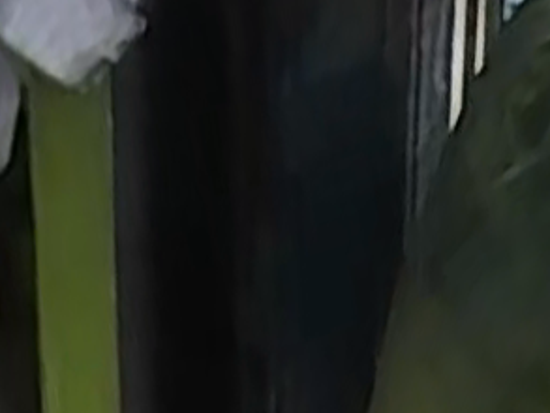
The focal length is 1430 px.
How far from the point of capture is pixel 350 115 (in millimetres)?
1077

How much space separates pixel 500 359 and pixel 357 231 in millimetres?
320

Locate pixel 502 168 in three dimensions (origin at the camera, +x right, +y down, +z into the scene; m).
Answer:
(0.123, -0.021, 0.772)

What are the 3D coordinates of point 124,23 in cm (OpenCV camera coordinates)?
(-10.9, -13.3, 105.7)

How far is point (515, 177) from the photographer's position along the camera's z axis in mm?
753

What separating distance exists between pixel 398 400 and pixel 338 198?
0.257 metres

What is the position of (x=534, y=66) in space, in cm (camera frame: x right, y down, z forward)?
(14.1, -7.6, 77.7)

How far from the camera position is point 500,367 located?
2.680 ft

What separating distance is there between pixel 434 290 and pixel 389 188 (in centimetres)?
27.9

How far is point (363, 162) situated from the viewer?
3.576 ft

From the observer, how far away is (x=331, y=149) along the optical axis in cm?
109.4

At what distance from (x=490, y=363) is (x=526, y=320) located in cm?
4.1

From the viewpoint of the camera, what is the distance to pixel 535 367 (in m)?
0.789

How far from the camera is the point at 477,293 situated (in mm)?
812

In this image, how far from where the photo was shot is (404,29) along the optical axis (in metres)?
1.062

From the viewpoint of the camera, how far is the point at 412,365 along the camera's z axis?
2.874ft
